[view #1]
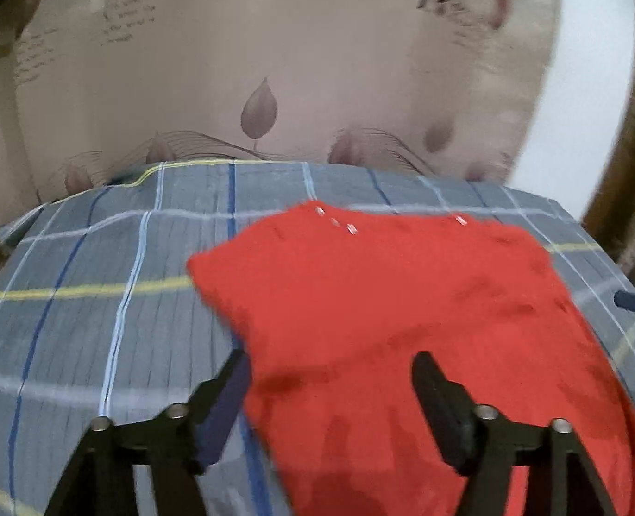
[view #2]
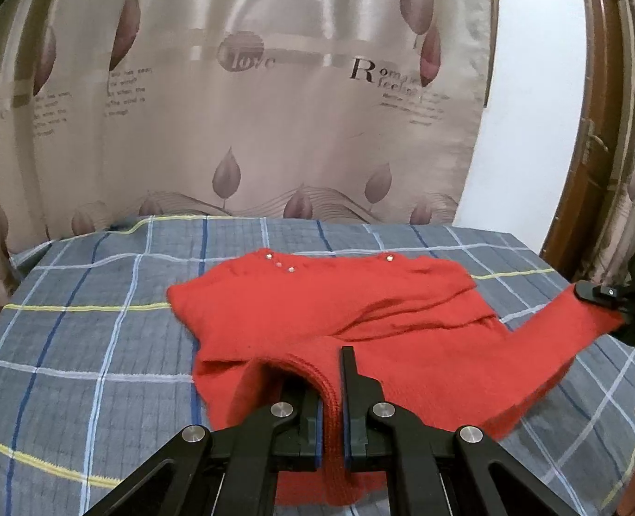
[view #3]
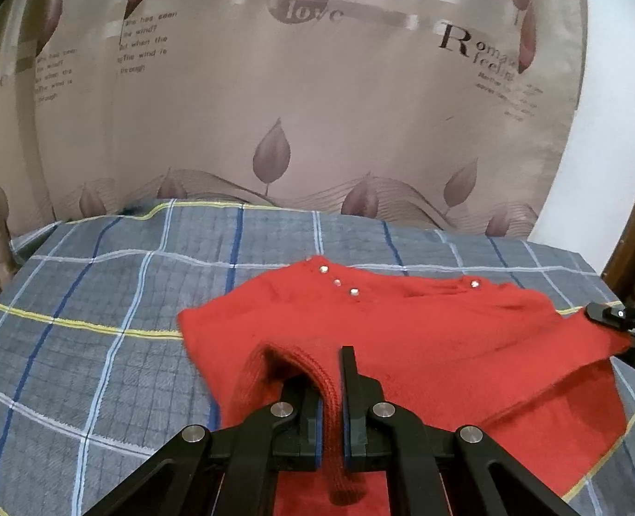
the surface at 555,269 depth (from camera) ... 420 mm.
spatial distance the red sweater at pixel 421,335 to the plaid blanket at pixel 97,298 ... 333 mm.
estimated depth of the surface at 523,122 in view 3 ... 338 mm.
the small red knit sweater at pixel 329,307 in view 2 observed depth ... 319 mm.
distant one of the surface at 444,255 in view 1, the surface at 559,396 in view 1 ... The surface at 444,255 in view 1.
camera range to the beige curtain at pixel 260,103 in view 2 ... 424 mm.
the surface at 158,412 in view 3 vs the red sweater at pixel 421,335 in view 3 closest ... The surface at 158,412 in view 3.
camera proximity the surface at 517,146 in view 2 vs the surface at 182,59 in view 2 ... The surface at 182,59 in view 2.
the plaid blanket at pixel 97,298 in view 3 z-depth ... 241 mm.
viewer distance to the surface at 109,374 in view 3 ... 175 mm.
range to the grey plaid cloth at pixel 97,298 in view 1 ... 201 mm.
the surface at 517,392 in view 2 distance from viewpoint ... 130 mm.
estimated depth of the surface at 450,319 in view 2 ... 341 mm.
